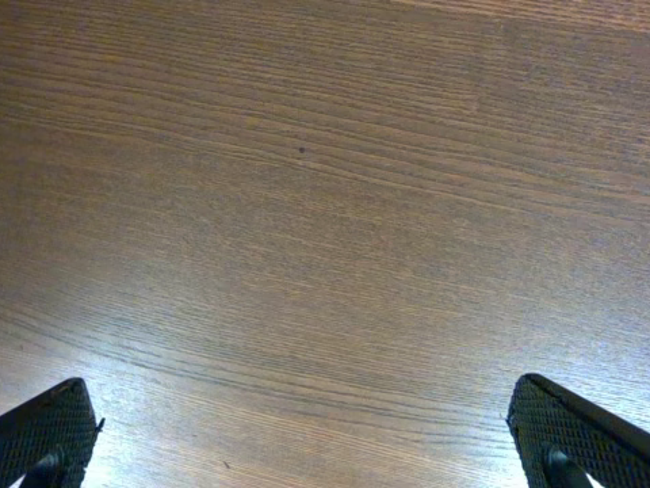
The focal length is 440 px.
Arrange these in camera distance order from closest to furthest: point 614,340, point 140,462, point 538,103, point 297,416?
point 538,103
point 614,340
point 297,416
point 140,462

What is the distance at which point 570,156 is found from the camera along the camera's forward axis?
260 mm

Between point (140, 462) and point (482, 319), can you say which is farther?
point (140, 462)

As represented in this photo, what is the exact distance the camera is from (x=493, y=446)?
300mm

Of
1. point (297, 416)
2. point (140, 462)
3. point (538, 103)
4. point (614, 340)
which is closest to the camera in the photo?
point (538, 103)

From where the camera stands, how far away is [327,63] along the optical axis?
266 mm

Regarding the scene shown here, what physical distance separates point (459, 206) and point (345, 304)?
0.313 feet

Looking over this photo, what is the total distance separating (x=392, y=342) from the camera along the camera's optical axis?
0.295 metres

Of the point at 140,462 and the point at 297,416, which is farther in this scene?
the point at 140,462

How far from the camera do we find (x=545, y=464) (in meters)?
0.086

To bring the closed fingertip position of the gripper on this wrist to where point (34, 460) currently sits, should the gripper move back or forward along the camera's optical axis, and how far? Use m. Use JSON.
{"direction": "back", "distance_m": 0.022}

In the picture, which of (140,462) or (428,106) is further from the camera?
(140,462)

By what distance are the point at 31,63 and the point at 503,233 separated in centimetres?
33.0

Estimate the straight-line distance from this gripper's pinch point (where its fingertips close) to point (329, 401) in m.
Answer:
0.228

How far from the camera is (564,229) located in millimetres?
268

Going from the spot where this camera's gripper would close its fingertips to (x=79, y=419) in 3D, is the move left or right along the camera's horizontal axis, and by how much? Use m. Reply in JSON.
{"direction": "left", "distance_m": 0.046}

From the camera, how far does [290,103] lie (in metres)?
0.274

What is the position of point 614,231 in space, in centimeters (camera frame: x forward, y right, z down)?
(26.5, 17.1, -0.8)

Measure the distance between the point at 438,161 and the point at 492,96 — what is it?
0.047 metres

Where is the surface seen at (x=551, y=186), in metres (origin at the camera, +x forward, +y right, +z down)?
(0.265, 0.134, -0.034)

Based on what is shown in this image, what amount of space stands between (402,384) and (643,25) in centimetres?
25.2

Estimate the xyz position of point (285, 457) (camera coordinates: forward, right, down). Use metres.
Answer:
(0.323, -0.030, 0.158)

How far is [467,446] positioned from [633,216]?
0.591 ft

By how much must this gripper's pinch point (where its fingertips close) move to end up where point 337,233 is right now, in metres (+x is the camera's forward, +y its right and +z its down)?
(0.190, 0.013, -0.040)

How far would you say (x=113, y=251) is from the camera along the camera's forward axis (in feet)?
1.011

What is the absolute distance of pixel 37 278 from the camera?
1.051ft

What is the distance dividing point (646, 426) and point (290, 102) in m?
0.305
